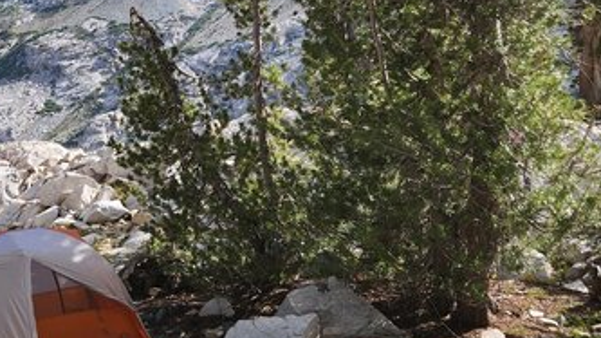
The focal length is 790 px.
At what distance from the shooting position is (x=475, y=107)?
12273mm

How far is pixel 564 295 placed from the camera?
53.9 ft

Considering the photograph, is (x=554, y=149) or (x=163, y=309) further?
(x=163, y=309)

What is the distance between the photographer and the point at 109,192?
2721 cm

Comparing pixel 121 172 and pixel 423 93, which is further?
pixel 121 172

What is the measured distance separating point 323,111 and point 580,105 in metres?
4.04

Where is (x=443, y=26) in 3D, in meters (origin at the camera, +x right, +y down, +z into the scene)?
(2.16, -2.24, 12.85)

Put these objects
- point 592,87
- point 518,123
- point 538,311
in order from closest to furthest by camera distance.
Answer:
point 518,123 < point 538,311 < point 592,87

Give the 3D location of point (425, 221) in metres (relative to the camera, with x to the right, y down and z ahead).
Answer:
(1.82, 0.78, 12.62)

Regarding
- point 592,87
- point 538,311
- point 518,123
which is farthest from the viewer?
point 592,87

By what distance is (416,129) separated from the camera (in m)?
12.3

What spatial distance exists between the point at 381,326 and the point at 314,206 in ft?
7.12

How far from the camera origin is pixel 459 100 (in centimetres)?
1240

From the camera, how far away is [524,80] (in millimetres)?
12364

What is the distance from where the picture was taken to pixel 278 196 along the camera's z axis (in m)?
14.6

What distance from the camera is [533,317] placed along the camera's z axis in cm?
1483

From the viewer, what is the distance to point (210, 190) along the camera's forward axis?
15416 millimetres

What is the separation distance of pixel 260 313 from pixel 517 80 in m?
6.24

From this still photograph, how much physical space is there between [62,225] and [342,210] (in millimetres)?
13480

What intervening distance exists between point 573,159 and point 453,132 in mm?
2051

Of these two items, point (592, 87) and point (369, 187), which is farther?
point (592, 87)

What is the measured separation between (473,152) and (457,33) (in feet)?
6.17

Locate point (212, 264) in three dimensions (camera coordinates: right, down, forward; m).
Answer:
(-1.73, 1.84, 15.16)
